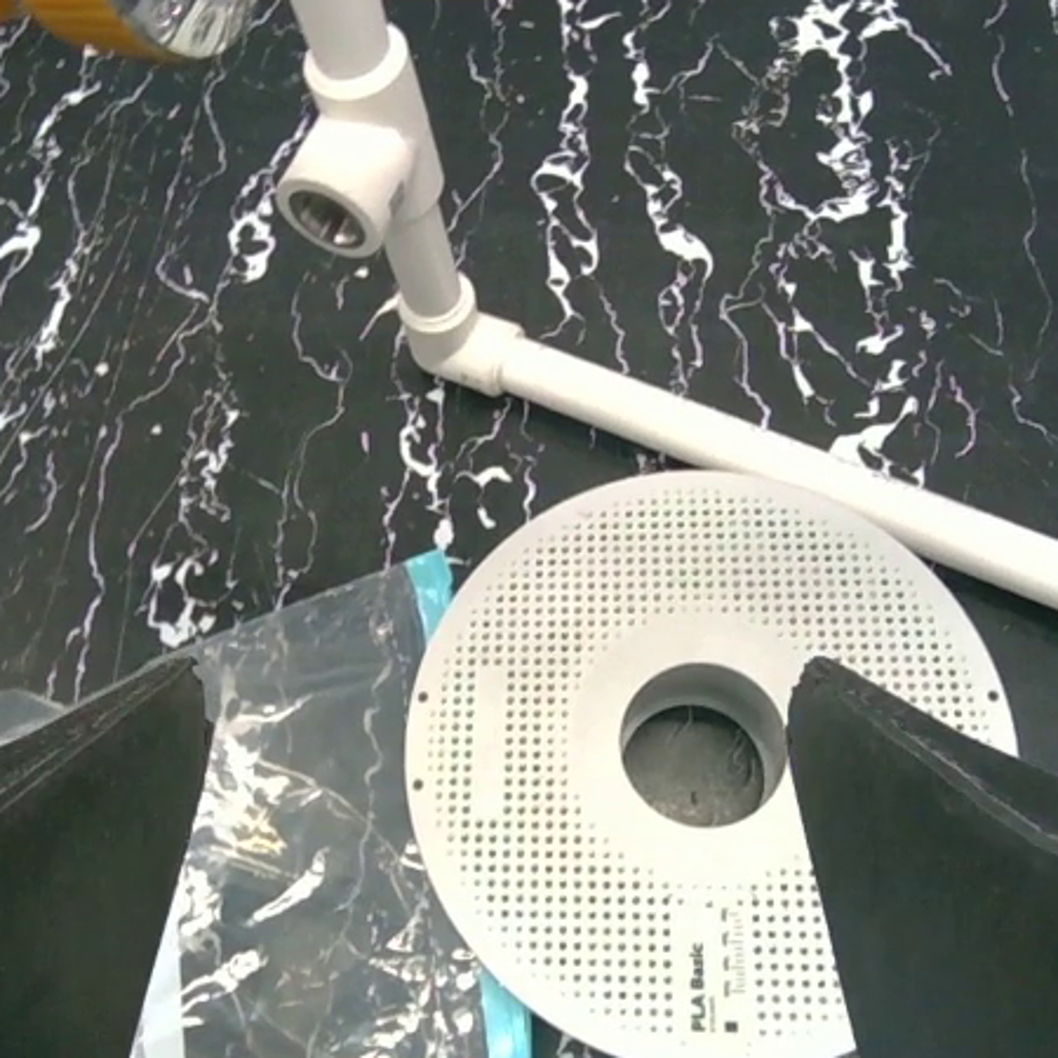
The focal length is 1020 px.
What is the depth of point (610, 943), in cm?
31.7
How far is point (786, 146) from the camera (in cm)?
51.1
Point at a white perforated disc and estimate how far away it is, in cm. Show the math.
Location: (661, 598)
Opposite edges: (547, 1016), (830, 500)
Apparent size = √((830 − 547)² + (1016 − 500)²) = 589 px
Physical size ≈ 19.8 cm
Depth = focal length × physical size / apparent size = 1020 × 19.8 / 589 = 34.3 cm
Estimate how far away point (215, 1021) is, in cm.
32.9
